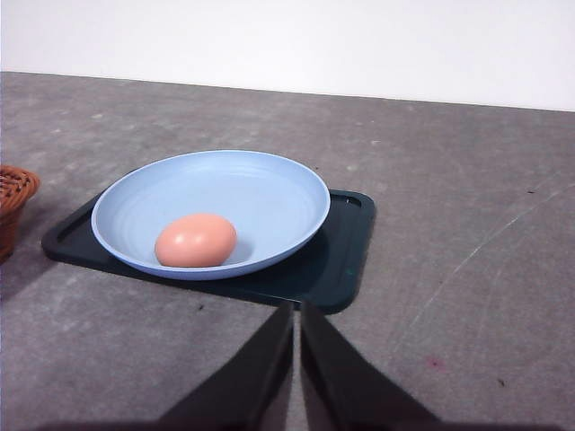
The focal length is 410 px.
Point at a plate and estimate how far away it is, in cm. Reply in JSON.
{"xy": [274, 199], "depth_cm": 39.0}
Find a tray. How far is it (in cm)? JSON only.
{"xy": [322, 273], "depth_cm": 31.1}
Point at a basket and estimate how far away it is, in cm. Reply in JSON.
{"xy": [19, 183], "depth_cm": 31.9}
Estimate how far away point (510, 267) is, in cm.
32.3
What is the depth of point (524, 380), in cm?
23.7
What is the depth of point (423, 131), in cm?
56.7
